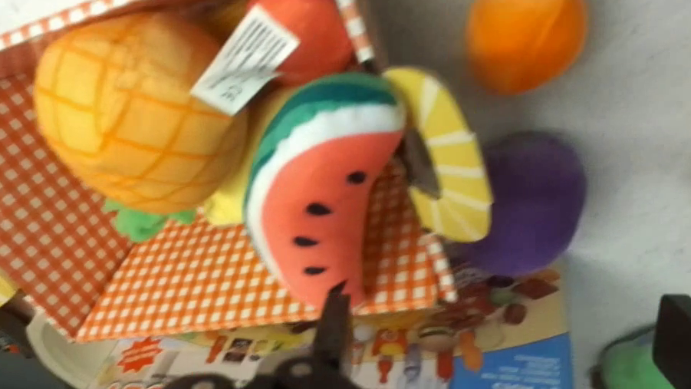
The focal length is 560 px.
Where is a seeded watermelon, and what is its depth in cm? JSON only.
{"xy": [331, 137], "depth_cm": 19.8}
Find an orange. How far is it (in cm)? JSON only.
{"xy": [526, 24], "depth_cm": 24.2}
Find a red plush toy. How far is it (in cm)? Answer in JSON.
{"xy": [301, 7], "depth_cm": 22.0}
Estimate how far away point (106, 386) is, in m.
0.334
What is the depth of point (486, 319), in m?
0.332
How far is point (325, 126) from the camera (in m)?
0.197
